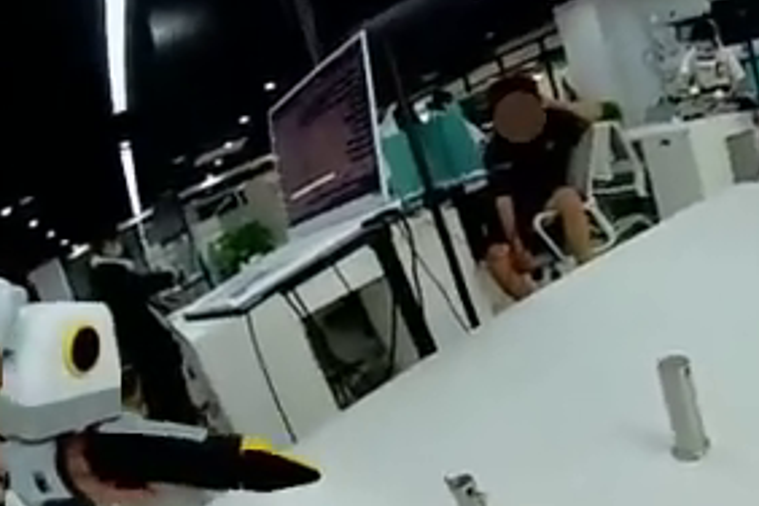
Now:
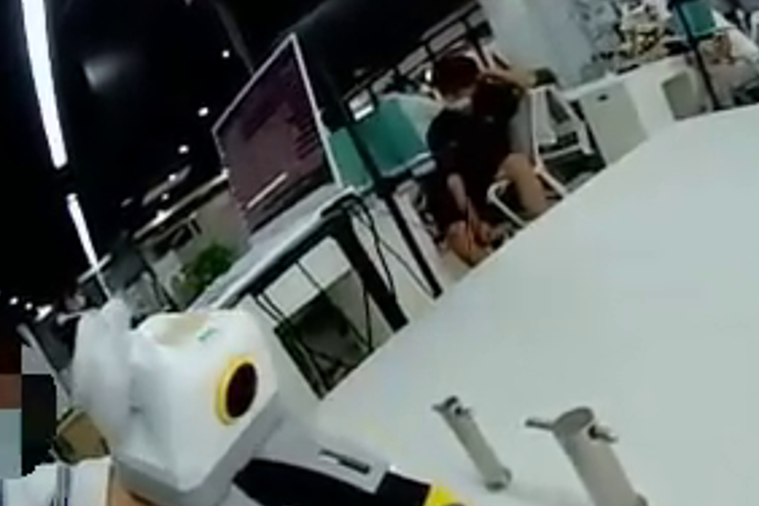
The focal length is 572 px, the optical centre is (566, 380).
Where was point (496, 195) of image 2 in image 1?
[542, 225]
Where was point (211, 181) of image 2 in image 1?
[263, 157]
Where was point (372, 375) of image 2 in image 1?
[390, 410]
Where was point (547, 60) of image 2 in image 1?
[616, 95]
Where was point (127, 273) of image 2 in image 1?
[167, 230]
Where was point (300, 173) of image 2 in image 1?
[348, 176]
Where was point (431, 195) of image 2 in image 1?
[479, 213]
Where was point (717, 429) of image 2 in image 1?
out of view
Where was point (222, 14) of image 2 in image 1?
out of view
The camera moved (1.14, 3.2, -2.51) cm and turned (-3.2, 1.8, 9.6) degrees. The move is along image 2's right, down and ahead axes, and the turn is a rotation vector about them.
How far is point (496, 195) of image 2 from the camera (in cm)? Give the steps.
In image 1: (542, 225)
Lens distortion: too large to triangulate
Estimated depth: about 235.8 cm
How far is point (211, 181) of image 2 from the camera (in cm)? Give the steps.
In image 1: (263, 157)
Lens distortion: too large to triangulate
Estimated depth: about 450.3 cm
